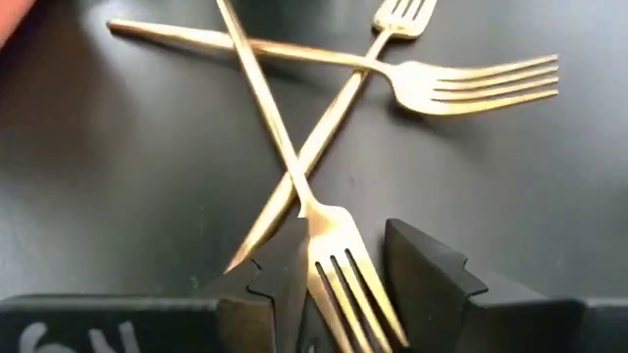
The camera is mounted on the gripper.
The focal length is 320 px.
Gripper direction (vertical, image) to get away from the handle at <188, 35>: down.
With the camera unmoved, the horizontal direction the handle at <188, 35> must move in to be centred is right.
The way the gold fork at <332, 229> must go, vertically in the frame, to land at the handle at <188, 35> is up.
